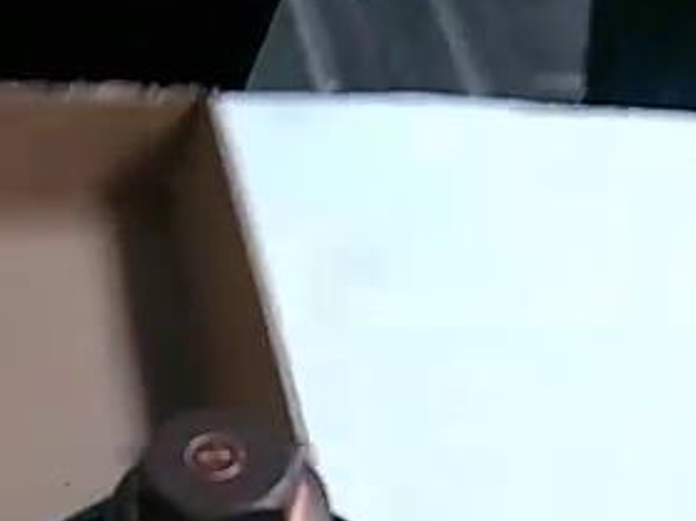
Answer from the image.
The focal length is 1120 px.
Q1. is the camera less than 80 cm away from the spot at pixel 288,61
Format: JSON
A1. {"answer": false}

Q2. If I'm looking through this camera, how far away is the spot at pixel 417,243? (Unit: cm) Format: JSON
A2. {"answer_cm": 45.9}

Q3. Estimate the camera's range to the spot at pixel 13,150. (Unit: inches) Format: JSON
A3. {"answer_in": 15.4}

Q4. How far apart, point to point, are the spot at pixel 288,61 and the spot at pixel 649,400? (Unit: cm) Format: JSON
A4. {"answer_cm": 145.5}

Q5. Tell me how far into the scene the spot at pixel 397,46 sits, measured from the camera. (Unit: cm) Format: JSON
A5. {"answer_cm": 193.4}

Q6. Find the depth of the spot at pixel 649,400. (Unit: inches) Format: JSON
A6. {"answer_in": 17.3}

